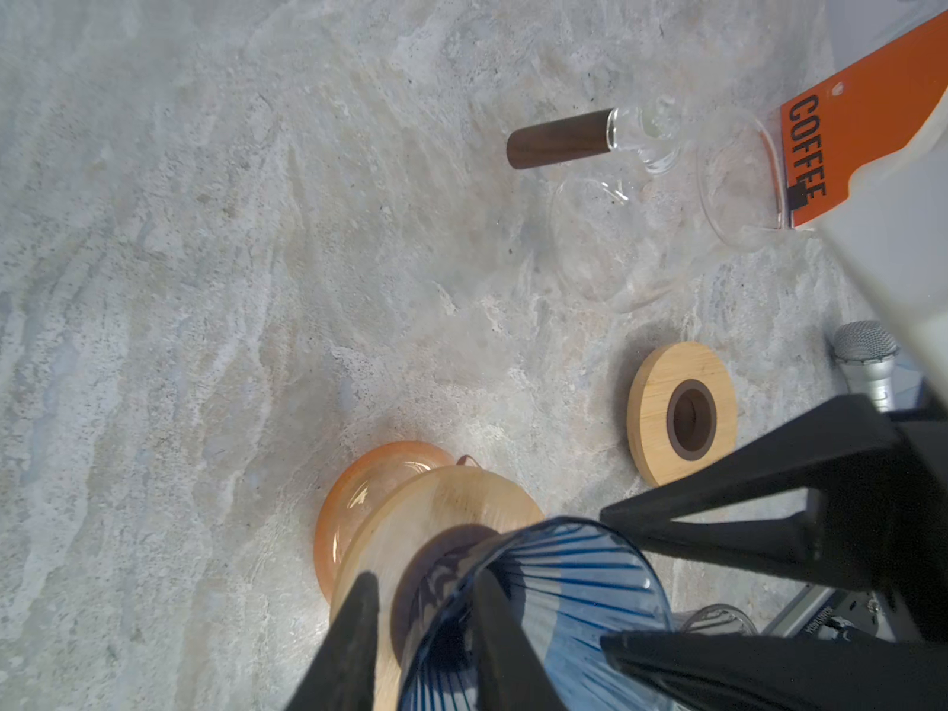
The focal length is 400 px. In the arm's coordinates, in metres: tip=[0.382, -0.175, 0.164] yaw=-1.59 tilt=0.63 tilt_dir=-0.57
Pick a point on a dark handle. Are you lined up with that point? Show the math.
Dark handle: pixel (555, 138)
Going straight down, the gripper lands at: (366, 521)
Gap right in the image ≈ 0.119 m
Gap up in the image ≈ 0.181 m
Image right, in the arm's axes = (cos(yaw), sin(yaw)) = (cos(-1.59), sin(-1.59)) = (-0.019, -1.000)
Image up, in the arm's axes = (-sin(yaw), cos(yaw)) = (1.000, -0.019)
Move = gap right × image right + gap up × image up = 0.119 × (-0.019, -1.000) + 0.181 × (1.000, -0.019) = (0.179, -0.122) m
New position = tip + move = (0.382, -0.175) + (0.179, -0.122) = (0.561, -0.297) m
Distance to move = √(0.179² + (-0.122)²) = 0.217 m
Lined up (within 0.02 m)? 0.217 ≥ 0.02, so no
